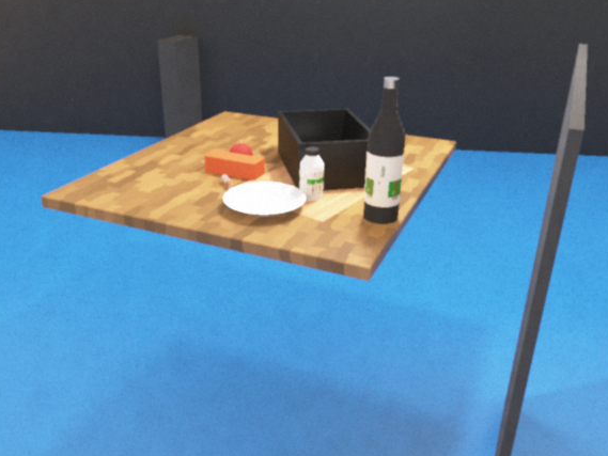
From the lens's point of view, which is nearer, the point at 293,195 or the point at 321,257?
the point at 321,257

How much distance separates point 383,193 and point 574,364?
4.969 ft

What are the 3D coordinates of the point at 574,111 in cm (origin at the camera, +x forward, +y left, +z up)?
(96.3, -42.9, 18.5)

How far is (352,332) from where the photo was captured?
2.496 meters

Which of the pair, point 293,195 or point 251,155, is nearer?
point 293,195

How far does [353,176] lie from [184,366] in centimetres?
119.6

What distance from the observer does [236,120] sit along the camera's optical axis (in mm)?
2009

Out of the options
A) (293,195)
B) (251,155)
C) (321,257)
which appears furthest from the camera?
(251,155)

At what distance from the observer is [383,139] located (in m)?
1.207

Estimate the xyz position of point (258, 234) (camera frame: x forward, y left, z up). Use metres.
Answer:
(1.231, 0.094, -0.013)

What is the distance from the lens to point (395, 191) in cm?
126.2

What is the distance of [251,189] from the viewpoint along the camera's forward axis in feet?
4.631

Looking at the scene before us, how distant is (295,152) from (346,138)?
298mm

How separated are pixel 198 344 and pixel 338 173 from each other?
124.0cm

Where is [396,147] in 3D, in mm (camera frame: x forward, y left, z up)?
(1216, -188, 162)

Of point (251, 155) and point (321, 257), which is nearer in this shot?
point (321, 257)

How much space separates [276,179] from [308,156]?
17.4cm

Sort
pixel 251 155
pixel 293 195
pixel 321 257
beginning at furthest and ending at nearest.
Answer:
pixel 251 155 > pixel 293 195 > pixel 321 257

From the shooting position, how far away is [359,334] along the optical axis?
8.147ft

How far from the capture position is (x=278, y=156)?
167.7 centimetres

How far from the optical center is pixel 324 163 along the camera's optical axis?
1422 mm

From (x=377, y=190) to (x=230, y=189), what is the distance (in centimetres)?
35.0

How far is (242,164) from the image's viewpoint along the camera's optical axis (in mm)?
1503
